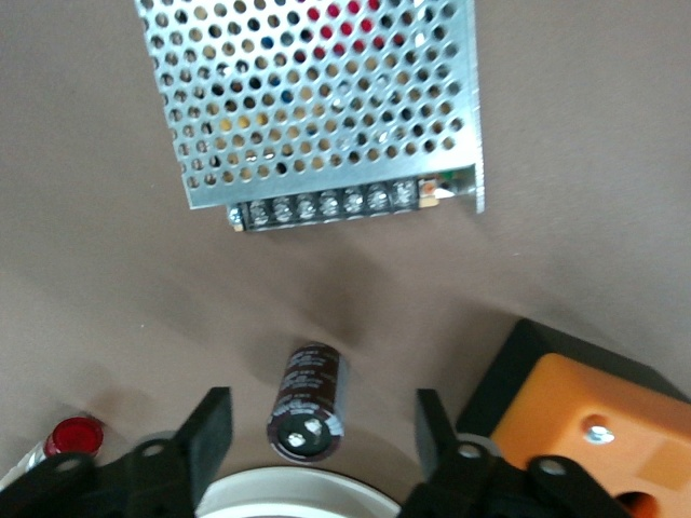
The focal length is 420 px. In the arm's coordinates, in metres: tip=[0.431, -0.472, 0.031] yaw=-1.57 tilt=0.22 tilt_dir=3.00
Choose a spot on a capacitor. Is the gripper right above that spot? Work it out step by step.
Capacitor: at (310, 403)
Spot straight below the gripper: (322, 421)
Error right in the image ≈ -0.004 m
Error up in the image ≈ 0.013 m
Image right, in the arm's axes = (cos(yaw), sin(yaw)) = (cos(-1.57), sin(-1.57)) = (0.001, -1.000)
Image up, in the arm's axes = (-sin(yaw), cos(yaw)) = (1.000, 0.001)
Move = error right × image right + error up × image up = -0.004 × (0.001, -1.000) + 0.013 × (1.000, 0.001) = (0.013, 0.004) m
Target = tip + move = (0.431, -0.472) + (0.013, 0.004) = (0.444, -0.468) m
Distance to move = √(0.013² + 0.004²) = 0.014 m
Lined up (within 0.02 m)? 0.014 < 0.02, so yes
